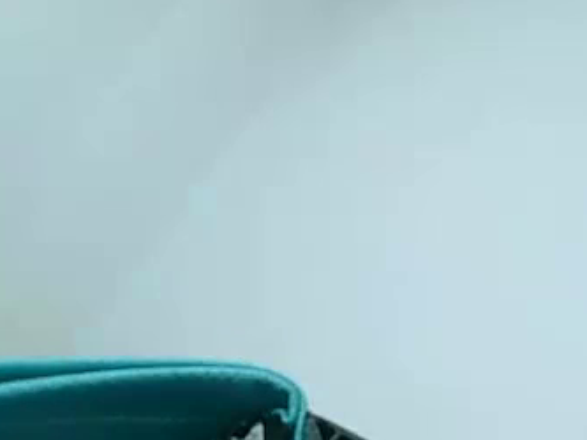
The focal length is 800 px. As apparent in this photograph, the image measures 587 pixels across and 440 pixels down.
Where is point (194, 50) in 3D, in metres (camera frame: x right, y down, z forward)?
(-0.181, -0.312, 1.531)

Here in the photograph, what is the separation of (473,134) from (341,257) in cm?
20.3

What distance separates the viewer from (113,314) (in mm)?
1235

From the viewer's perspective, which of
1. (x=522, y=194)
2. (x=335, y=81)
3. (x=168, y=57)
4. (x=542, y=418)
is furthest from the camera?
(x=168, y=57)

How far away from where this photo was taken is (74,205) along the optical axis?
5.041ft

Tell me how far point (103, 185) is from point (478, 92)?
0.817 m

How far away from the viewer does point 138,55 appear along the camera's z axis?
164.9 cm

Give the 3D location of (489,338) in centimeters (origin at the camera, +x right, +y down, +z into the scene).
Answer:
(17.5, 10.6, 70.1)

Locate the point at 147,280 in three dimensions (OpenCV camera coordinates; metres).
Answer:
(-0.220, 0.092, 1.219)

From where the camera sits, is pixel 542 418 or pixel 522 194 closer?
pixel 542 418

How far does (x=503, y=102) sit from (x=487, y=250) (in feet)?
0.625

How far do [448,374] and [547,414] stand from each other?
4.50 inches

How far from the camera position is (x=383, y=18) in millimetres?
1142

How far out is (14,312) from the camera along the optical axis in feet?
4.848

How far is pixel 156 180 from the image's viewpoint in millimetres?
1373

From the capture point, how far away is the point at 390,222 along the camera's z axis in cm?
89.4

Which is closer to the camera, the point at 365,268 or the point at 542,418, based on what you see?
the point at 542,418

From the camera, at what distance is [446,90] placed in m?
0.951

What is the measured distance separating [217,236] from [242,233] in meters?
0.055

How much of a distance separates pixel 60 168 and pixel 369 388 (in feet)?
3.465

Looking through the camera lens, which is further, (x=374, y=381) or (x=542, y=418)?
(x=374, y=381)

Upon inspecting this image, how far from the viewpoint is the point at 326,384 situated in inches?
32.34

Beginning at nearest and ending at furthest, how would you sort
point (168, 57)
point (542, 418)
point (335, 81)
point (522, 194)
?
point (542, 418)
point (522, 194)
point (335, 81)
point (168, 57)
